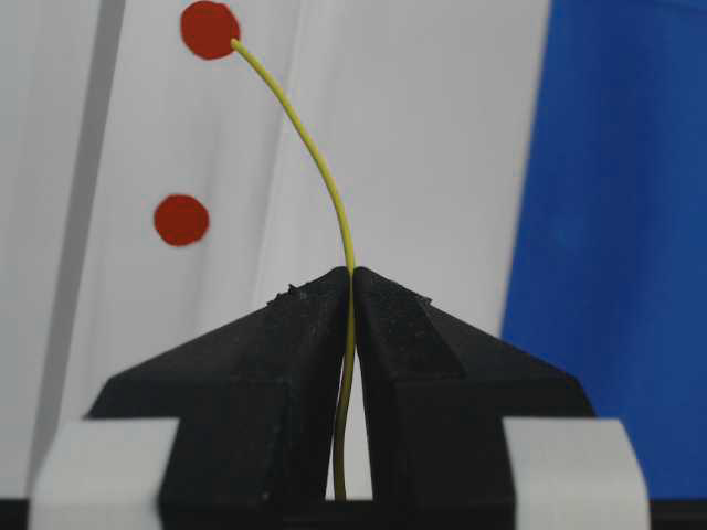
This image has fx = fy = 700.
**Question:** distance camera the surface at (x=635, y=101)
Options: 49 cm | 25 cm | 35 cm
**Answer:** 25 cm

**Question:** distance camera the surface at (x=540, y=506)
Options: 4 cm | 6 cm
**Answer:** 6 cm

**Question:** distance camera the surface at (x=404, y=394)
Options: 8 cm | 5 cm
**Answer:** 8 cm

